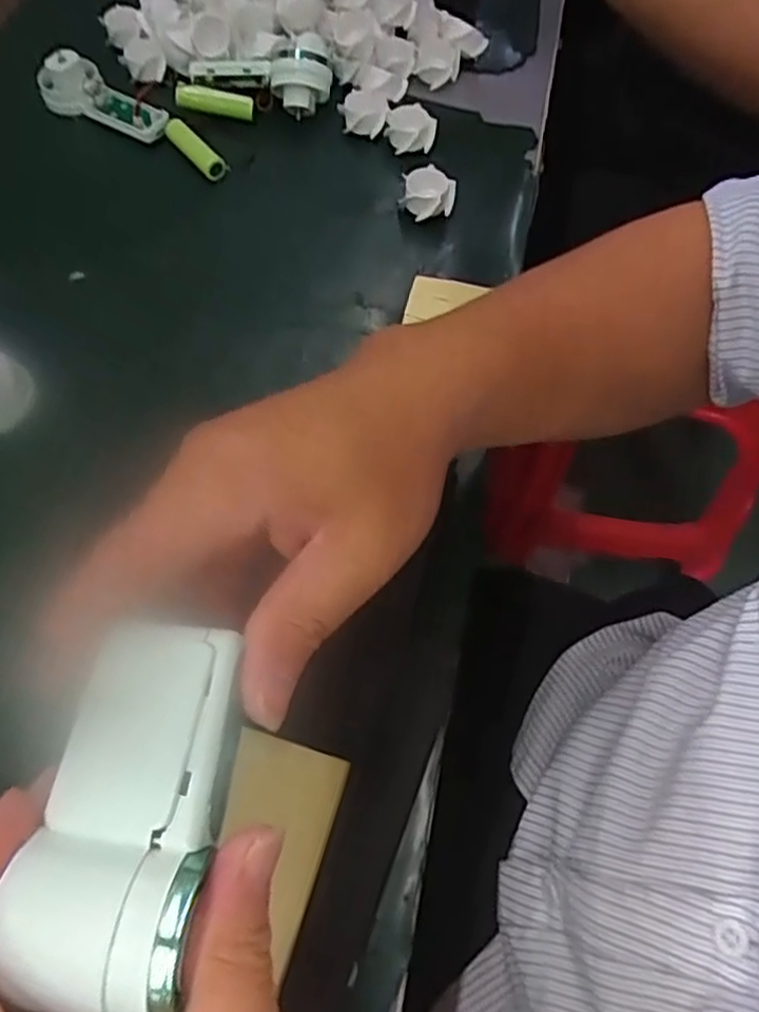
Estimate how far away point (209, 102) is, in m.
0.473
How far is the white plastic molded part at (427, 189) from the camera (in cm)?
44.5
